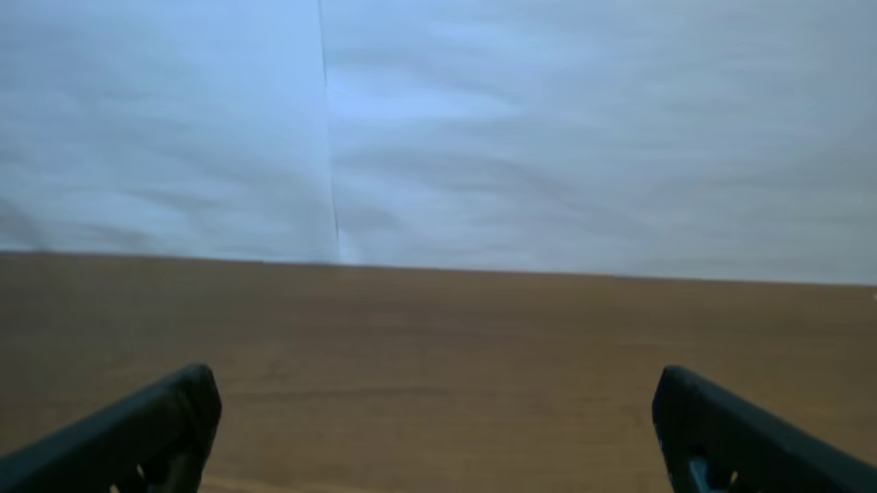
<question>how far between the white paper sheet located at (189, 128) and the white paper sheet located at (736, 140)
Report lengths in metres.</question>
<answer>0.744</answer>
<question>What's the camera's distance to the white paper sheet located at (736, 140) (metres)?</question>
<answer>0.568</answer>
